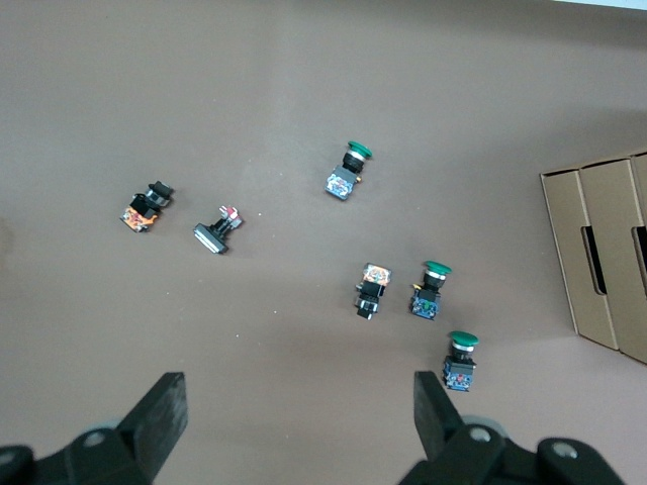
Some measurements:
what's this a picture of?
a top-down view from a gripper of several small push-button style parts scattered on a plain grey surface, with a cardboard object at the right edge.

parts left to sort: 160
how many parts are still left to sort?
there are 160 parts left to sort.

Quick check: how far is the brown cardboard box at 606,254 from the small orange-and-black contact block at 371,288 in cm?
28.7 centimeters

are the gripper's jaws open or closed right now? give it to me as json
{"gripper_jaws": "open"}

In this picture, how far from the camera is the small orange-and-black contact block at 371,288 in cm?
55.0 centimeters

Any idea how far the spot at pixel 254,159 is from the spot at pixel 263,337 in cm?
26.2 centimeters

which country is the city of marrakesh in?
morocco

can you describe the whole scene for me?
a few small electrical-looking parts lie spread over a plain grey surface, some with green caps and others mostly black with colourful or pale sections. a tan cardboard piece with dark slots sits at the right edge. two black gripper fingers reach in from the bottom.

